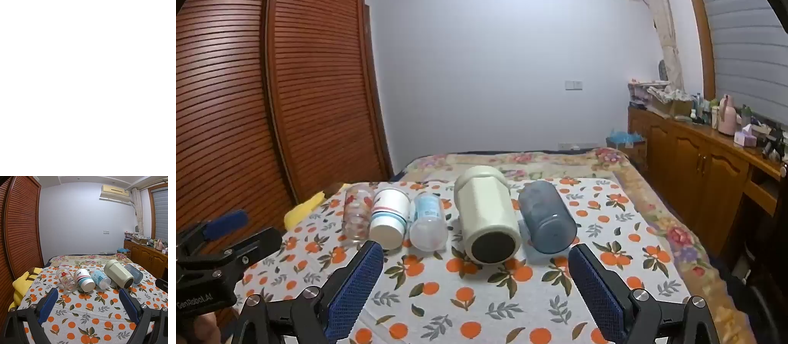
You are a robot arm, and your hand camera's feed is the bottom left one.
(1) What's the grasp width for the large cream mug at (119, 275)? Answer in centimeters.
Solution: 7.4 centimetres
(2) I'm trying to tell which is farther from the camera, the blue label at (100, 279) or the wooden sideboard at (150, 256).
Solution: The wooden sideboard
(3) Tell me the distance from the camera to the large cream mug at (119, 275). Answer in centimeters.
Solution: 31.6 centimetres
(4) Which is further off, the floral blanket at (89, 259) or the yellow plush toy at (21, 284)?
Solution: The floral blanket
